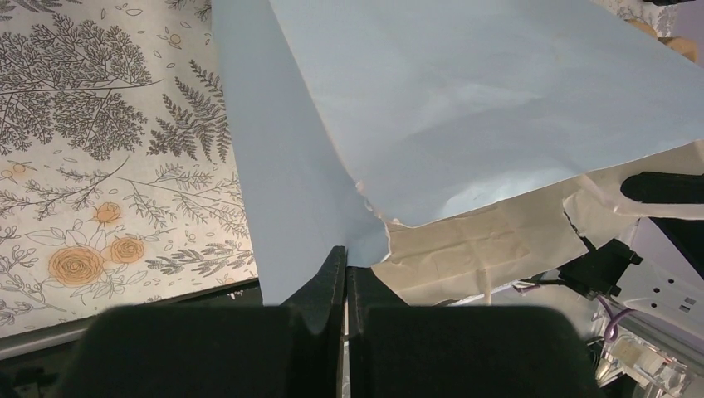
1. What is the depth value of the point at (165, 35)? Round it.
About 29 cm
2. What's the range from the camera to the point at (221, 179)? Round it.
About 35 cm
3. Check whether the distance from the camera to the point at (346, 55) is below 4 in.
No
